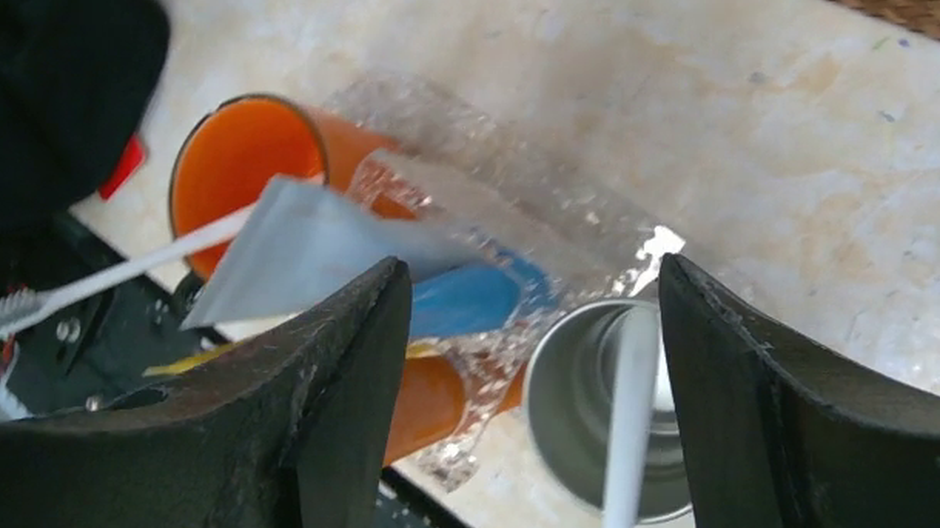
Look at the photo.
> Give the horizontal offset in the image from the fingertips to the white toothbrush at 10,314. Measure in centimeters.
Left: 20.6 centimeters.
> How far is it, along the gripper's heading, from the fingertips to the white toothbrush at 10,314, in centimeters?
4.4 centimeters.
